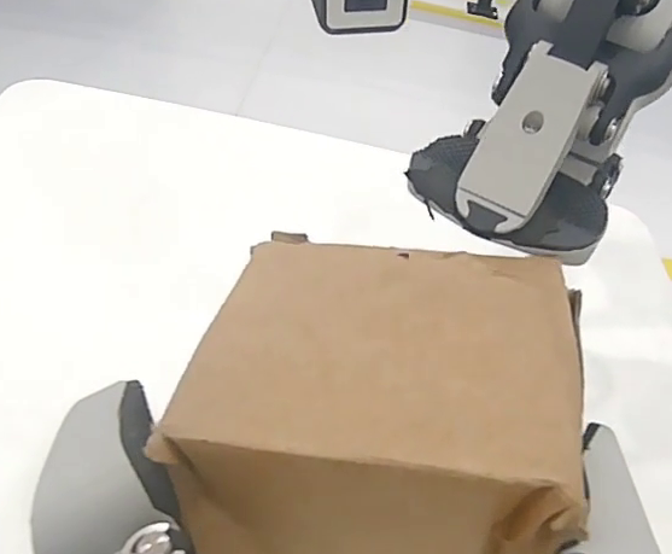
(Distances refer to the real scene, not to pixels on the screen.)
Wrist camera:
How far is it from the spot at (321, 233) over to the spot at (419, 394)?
37.2 centimeters
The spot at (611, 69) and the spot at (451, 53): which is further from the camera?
the spot at (451, 53)
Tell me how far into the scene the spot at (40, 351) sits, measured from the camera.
33.9 centimeters
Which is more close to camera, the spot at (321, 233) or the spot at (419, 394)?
the spot at (419, 394)
